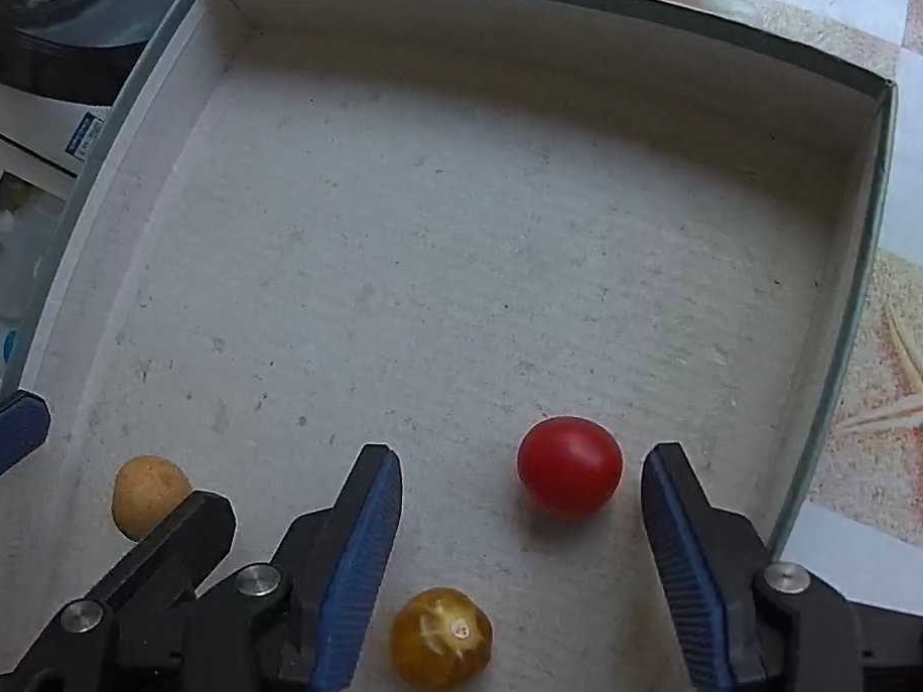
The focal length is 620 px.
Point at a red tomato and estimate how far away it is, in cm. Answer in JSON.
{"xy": [570, 460], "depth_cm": 11.9}
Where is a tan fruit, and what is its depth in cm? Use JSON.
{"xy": [150, 482], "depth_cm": 13.8}
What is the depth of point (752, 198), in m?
0.140
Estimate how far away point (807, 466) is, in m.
0.097
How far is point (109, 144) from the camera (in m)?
0.160
